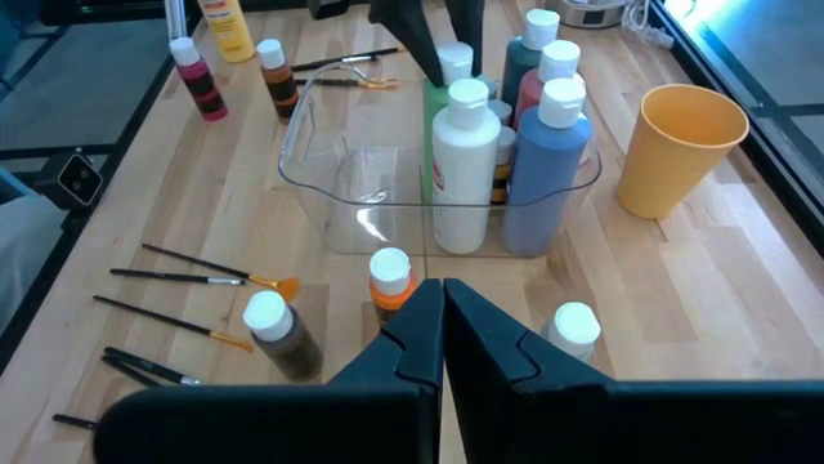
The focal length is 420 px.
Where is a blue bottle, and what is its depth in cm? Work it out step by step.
Position in the image: (554, 129)
Edge pixels: (516, 157), (573, 177)
Size in pixels = √((573 - 516)² + (177 - 157)²) = 60 px
Actual size ≈ 4.3 cm
Depth = focal length × actual size / size in pixels = 420 × 4.3 / 60 = 30.1 cm
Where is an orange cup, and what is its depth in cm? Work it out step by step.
Position in the image: (693, 123)
Edge pixels: (639, 114), (702, 177)
Size in pixels = √((702 - 639)² + (177 - 114)²) = 89 px
Actual size ≈ 7.6 cm
Depth = focal length × actual size / size in pixels = 420 × 7.6 / 89 = 35.9 cm
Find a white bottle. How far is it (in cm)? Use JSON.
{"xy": [465, 123], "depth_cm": 28.1}
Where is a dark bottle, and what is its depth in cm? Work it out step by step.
Position in the image: (281, 335)
Edge pixels: (264, 351), (303, 321)
Size in pixels = √((303 - 264)² + (351 - 321)²) = 49 px
Actual size ≈ 3.1 cm
Depth = focal length × actual size / size in pixels = 420 × 3.1 / 49 = 26.6 cm
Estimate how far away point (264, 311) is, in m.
0.262
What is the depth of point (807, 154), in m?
0.433
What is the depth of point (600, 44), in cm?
59.5
